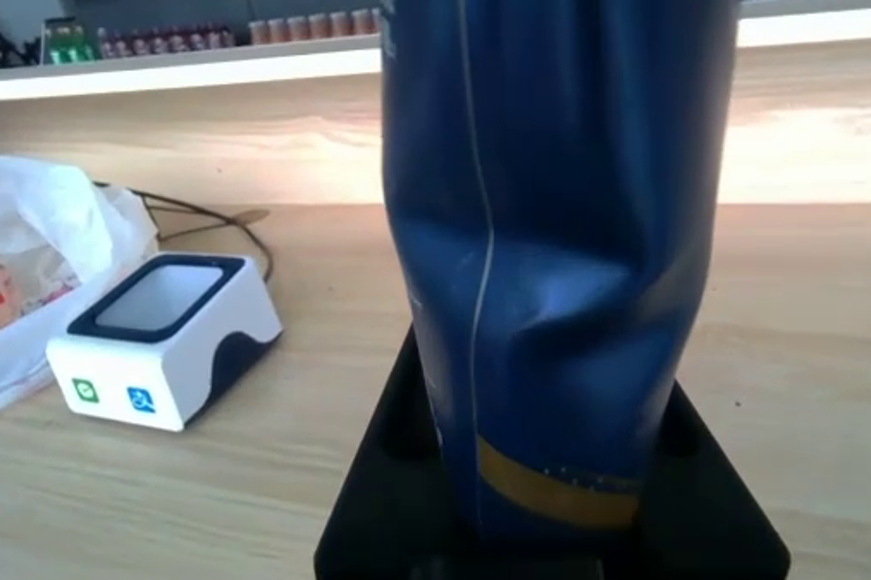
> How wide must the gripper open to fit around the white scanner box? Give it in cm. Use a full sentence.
The physical width of the white scanner box comes out to 14.1 centimetres.
